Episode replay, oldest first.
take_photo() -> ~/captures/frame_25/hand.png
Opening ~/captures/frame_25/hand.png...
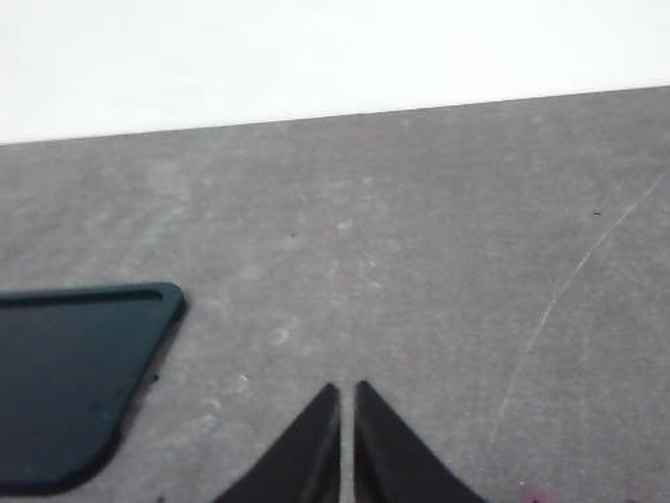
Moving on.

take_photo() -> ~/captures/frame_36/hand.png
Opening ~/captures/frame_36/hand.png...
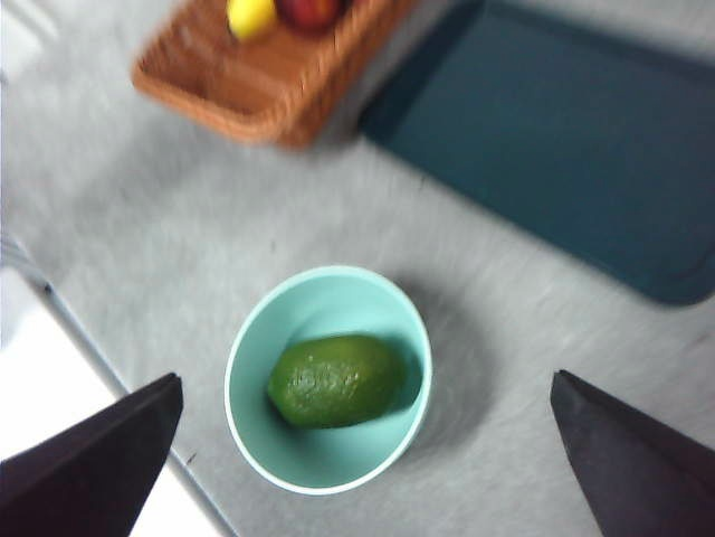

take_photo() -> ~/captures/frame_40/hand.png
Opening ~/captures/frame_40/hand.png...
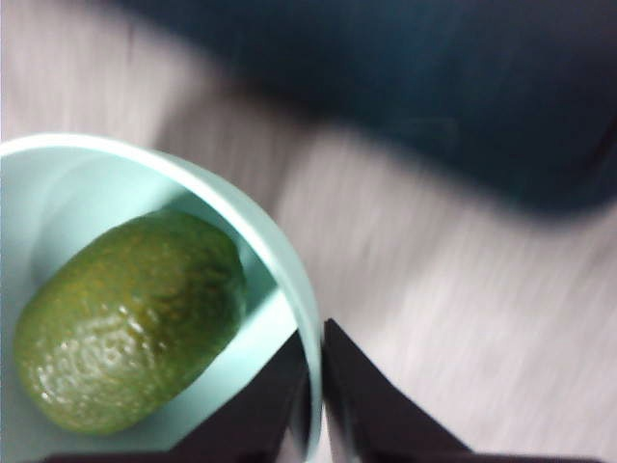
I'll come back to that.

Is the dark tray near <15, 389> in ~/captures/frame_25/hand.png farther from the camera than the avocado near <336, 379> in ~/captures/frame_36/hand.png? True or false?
True.
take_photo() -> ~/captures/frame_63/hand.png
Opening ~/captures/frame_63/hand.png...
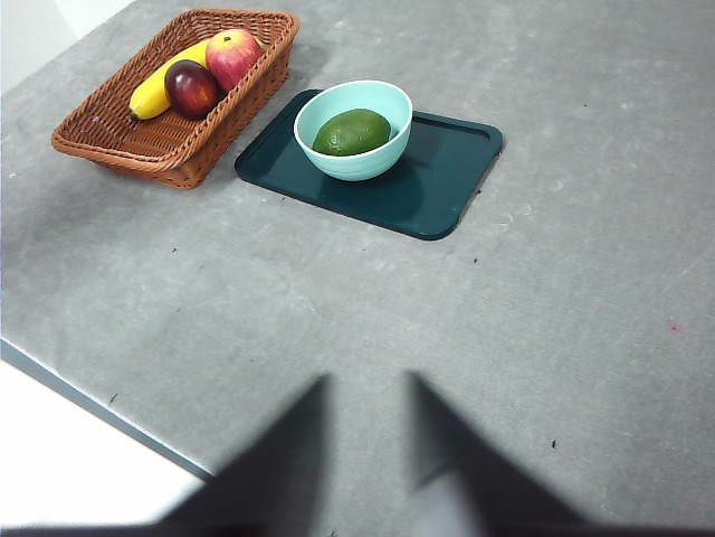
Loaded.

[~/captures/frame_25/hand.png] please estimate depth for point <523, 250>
About 41.2 centimeters.
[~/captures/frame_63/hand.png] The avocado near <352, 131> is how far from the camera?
About 50.0 centimeters.
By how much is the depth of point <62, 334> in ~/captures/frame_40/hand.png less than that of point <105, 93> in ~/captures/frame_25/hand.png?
61.1 centimeters.
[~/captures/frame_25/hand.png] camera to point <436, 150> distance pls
About 58.8 centimeters.
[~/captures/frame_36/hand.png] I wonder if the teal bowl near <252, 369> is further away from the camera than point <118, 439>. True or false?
True.
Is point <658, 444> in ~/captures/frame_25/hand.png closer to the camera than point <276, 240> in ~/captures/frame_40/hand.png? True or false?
False.
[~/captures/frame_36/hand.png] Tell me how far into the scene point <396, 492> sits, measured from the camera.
About 28.8 centimeters.
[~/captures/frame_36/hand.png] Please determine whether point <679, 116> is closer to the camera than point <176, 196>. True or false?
True.
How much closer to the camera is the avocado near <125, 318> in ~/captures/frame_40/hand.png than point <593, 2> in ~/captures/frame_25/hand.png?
52.5 centimeters.
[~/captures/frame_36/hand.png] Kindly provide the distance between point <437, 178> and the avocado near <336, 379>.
About 16.2 centimeters.
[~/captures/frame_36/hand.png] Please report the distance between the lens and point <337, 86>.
About 39.4 centimeters.
